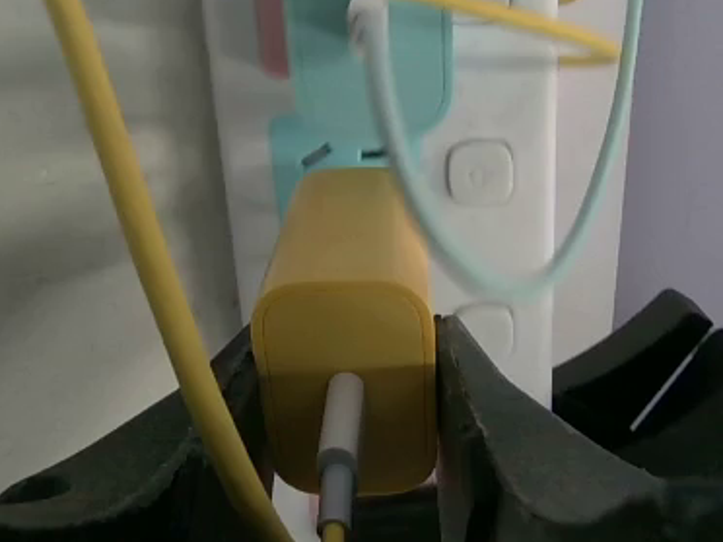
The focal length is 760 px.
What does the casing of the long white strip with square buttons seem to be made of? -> It seems to be made of hard plastic.
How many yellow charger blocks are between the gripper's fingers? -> One
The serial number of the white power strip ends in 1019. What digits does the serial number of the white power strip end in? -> 1019
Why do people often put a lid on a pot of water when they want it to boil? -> The lid traps heat, so the water comes to the boil faster.
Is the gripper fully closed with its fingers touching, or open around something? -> Open around something
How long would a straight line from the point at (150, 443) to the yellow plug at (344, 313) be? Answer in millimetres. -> 34mm.
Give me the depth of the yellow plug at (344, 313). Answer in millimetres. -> 113mm.
